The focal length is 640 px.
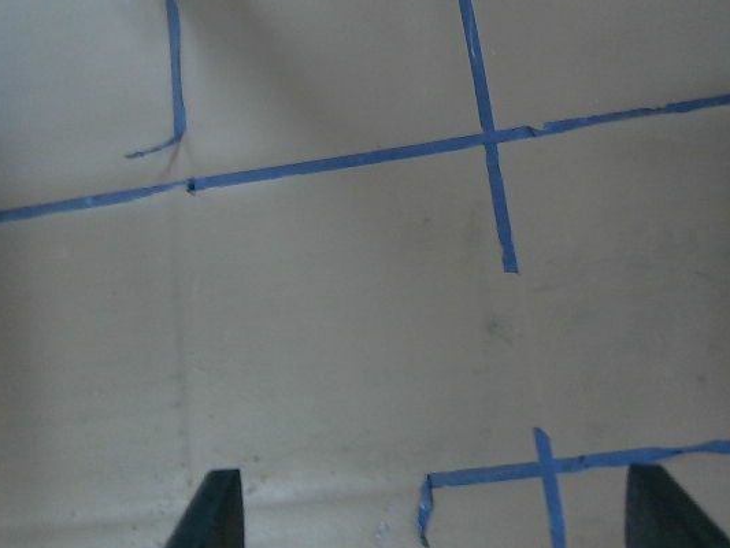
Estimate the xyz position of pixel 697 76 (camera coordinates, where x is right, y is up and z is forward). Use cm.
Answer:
(24.8, 14.8, 46.3)

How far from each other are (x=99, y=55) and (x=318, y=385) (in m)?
0.334

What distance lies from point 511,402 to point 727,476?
5.78 inches

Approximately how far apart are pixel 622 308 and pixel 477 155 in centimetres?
15.3

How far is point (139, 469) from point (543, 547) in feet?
0.951

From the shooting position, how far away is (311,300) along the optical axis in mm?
477

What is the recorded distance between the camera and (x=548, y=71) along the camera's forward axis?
1.573 feet

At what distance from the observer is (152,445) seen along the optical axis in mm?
476

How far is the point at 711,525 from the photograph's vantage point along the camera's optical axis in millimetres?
117

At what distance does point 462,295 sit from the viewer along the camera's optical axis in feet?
1.514

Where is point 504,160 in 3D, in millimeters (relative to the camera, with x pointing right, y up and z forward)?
(105, 85, 473)

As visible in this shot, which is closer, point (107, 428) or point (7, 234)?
point (107, 428)

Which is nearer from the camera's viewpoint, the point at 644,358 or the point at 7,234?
the point at 644,358

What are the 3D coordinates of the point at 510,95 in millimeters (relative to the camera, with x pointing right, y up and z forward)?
(111, 137, 481)

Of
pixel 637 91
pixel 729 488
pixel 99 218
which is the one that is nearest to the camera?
pixel 729 488

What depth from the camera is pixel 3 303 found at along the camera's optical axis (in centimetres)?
51.2

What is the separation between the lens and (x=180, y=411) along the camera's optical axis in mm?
477

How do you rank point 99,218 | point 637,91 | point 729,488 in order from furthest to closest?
point 99,218, point 637,91, point 729,488

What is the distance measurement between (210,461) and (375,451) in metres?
0.121

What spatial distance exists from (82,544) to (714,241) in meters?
0.501

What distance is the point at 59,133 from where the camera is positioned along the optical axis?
53.1 centimetres

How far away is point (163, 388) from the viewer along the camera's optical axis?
48.2 centimetres
